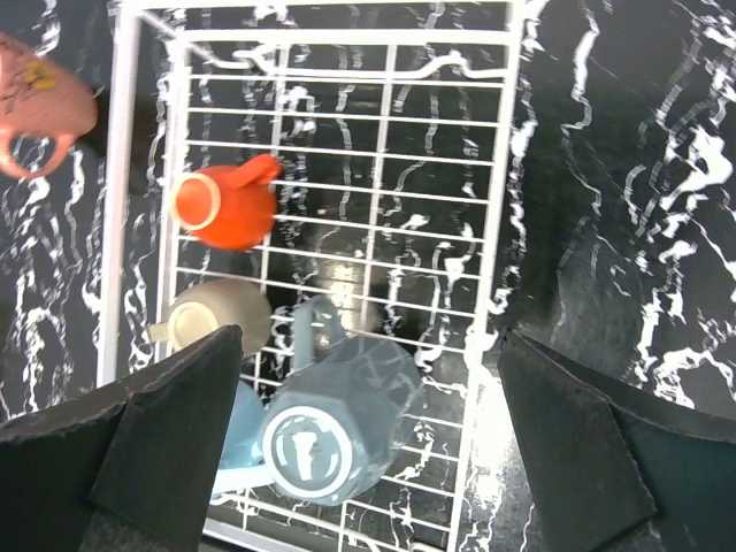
How far would my fingertips travel in a straight line to get to the salmon mug at 44,102? ~0.404 m
